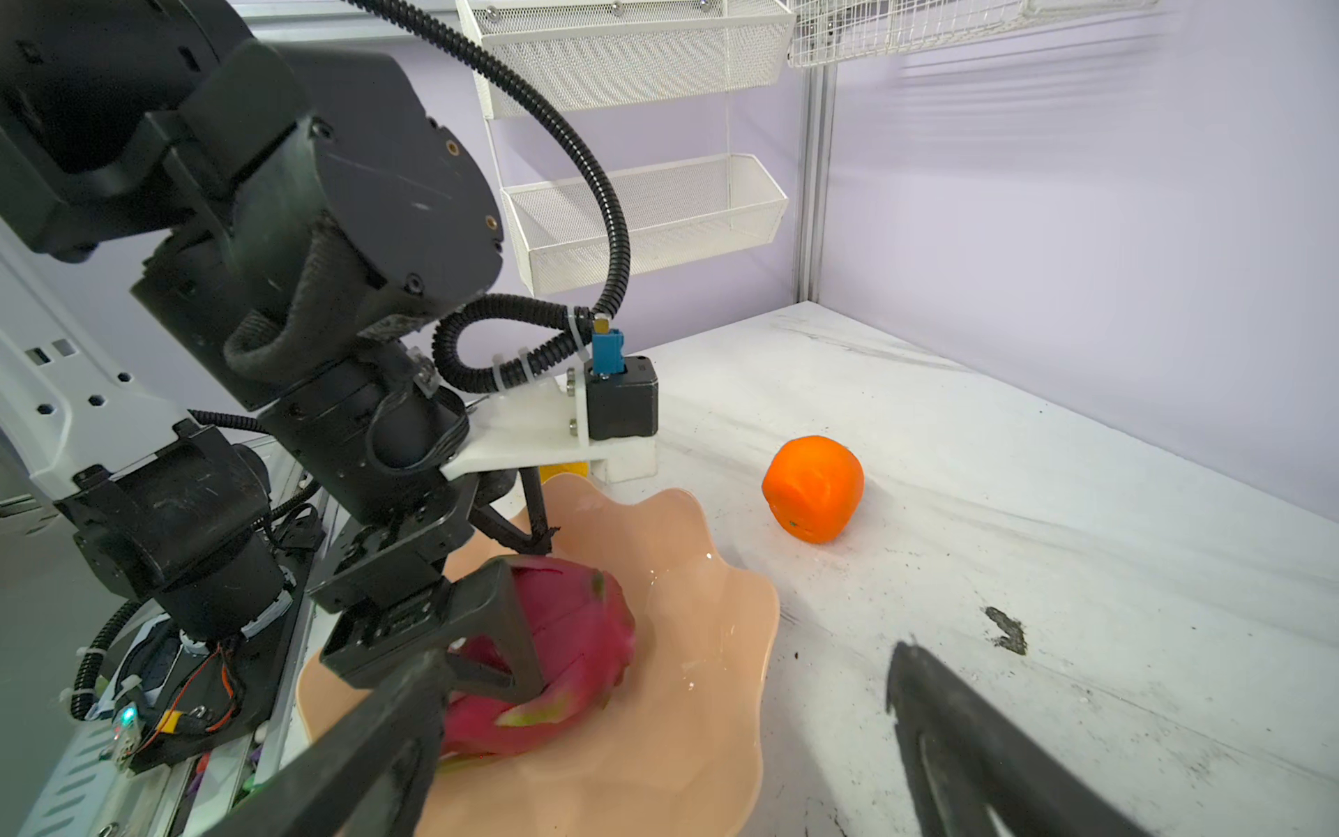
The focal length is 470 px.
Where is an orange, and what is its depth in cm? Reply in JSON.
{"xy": [816, 475], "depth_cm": 34.8}
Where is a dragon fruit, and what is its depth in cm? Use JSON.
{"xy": [574, 605], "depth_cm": 24.3}
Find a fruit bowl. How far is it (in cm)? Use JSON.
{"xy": [657, 768], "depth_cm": 24.1}
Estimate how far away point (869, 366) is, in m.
0.597
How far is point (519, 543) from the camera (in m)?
0.272
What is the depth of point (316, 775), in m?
0.064
